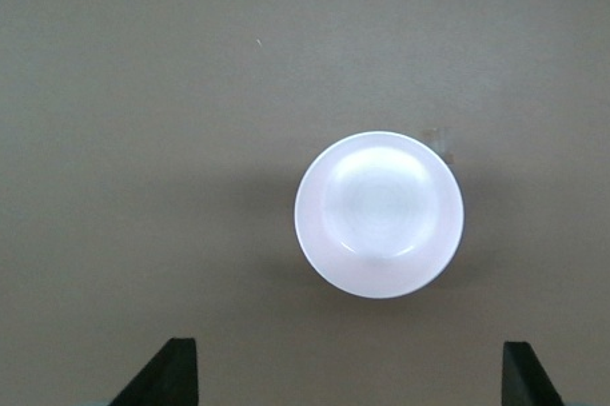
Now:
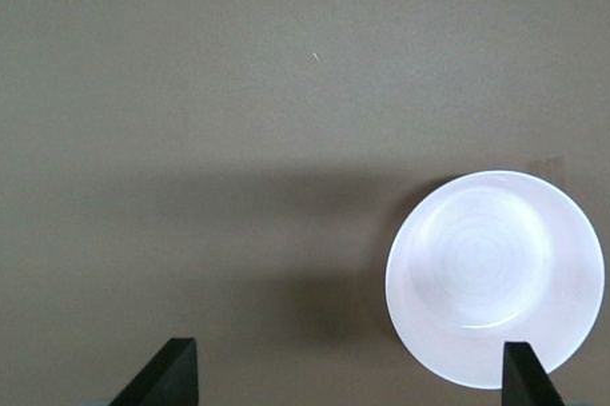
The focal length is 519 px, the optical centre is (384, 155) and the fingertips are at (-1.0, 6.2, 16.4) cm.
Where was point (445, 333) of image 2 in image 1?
[354, 260]
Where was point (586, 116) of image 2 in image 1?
[469, 95]
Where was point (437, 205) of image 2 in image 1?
[344, 159]
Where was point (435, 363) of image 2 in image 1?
[349, 286]
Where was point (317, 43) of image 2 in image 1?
[260, 31]
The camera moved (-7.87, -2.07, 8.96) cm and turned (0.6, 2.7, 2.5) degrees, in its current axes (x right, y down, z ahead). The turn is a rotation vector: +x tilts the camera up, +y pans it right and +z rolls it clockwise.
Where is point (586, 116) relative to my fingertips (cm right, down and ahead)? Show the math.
Match in image 1: (469, 95)
Lens distortion: small
With the camera's turn undone = (469, 95) rotated by (-0.6, -2.7, -2.5) degrees = (441, 98)
Parallax in x = 441 − 586 = -145 px
Pixels from centre = 441 − 384 = 57 px
Depth = (focal length × move right − pixels from centre × move ahead) / parallax = (519 × (-7.87) − 57 × 8.96) / (-145) = (-4084.53 − 510.72) / (-145) = -4595.25 / (-145) = 31.7 cm
Right of the camera = (x − centre x) × depth / focal length = (586 − 384) × 31.7 / 519 = 12.3 cm
Down from the camera = (y − centre y) × depth / focal length = (116 − 155) × 31.7 / 519 = -2.4 cm
From the fingertips = (right, down, depth) − fingertips = (12.3, -2.4, 31.7) − (-1.0, 6.2, 16.4) = (13.3, -8.6, 15.3) cm
Would closing now pinch that exact spot? no
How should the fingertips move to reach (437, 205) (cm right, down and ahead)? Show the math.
Match in image 1: (344, 159)
Lens distortion: small
With the camera's turn undone = (344, 159) rotated by (-0.6, -2.7, -2.5) degrees = (320, 167)
Parallax in x = 320 − 437 = -117 px
Pixels from centre = 320 − 384 = -64 px
Depth = (focal length × move right − pixels from centre × move ahead) / parallax = (519 × (-7.87) − (-64) × 8.96) / (-117) = (-4084.53 − (-573.44)) / (-117) = -3511.09 / (-117) = 30.0 cm
Right of the camera = (x − centre x) × depth / focal length = (437 − 384) × 30.0 / 519 = 3.1 cm
Down from the camera = (y − centre y) × depth / focal length = (205 − 155) × 30.0 / 519 = 2.9 cm
From the fingertips = (right, down, depth) − fingertips = (3.1, 2.9, 30.0) − (-1.0, 6.2, 16.4) = (4.1, -3.3, 13.6) cm
Would closing now pinch that exact spot? no
